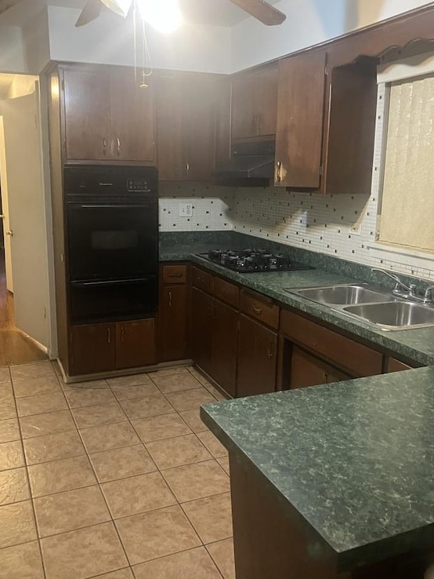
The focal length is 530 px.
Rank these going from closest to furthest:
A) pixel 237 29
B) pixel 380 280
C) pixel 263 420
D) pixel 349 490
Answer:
pixel 349 490
pixel 263 420
pixel 380 280
pixel 237 29

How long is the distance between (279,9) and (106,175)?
1.52 metres

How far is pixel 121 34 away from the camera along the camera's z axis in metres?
3.53

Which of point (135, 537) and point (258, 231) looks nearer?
point (135, 537)

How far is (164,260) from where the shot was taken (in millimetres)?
3963

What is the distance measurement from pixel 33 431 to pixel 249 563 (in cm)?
212

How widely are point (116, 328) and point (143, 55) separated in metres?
1.91

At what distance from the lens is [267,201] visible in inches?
162

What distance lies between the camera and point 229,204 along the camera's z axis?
4.61 metres

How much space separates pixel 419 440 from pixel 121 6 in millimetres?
1865

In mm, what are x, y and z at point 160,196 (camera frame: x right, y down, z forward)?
(-462, -766, 4387)

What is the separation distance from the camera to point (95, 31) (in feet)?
11.3

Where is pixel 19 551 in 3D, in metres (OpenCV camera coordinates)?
(-0.81, 1.08, 2.20)

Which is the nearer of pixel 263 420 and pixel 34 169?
pixel 263 420

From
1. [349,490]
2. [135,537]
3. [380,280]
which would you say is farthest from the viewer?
[380,280]

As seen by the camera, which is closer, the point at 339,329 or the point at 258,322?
the point at 339,329

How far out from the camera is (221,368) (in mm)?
3708

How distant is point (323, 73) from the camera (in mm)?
2802

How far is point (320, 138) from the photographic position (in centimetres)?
284

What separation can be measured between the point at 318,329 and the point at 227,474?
0.92 meters

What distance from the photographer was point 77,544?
2249mm

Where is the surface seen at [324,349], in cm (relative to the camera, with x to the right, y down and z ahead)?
(51, 28, 250)

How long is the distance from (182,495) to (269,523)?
1406 millimetres
